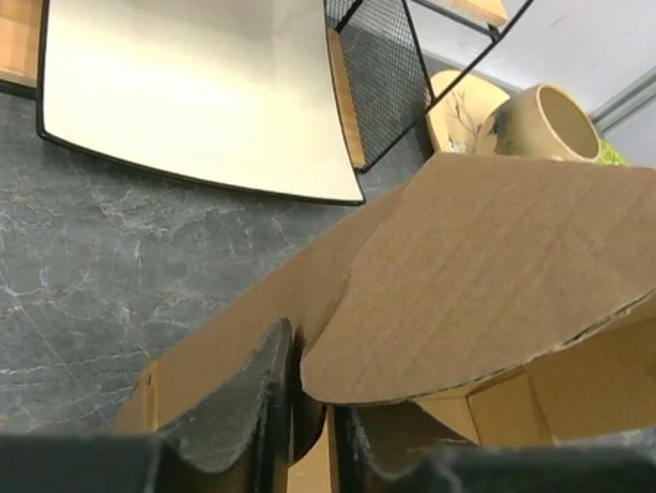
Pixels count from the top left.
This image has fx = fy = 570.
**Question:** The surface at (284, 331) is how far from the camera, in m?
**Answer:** 0.137 meters

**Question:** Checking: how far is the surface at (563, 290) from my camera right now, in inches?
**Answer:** 3.3 inches

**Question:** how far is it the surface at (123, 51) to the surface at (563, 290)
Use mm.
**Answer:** 351 millimeters

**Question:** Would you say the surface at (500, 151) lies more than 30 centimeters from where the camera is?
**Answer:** yes

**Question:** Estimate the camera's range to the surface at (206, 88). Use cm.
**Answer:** 39.3 centimeters

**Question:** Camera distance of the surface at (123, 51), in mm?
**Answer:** 366 millimeters

